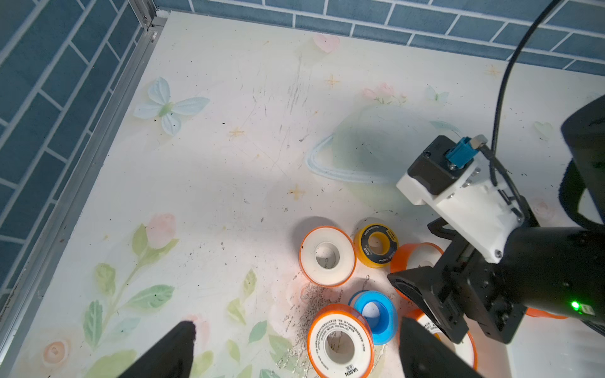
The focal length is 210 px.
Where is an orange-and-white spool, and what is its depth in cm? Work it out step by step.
Position in the image: (347, 363)
Opposite edges: (307, 340), (372, 340)
Span in pixels = 372 − 307 = 65 px
True span ≈ 7.0 cm
Depth = focal length × true span ÷ span in pixels = 210 × 7.0 ÷ 65 = 22.6 cm
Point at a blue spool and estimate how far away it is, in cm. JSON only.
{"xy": [383, 324], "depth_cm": 25.8}
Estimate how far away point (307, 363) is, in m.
0.252
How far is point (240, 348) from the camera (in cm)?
25.1
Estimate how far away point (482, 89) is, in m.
0.414
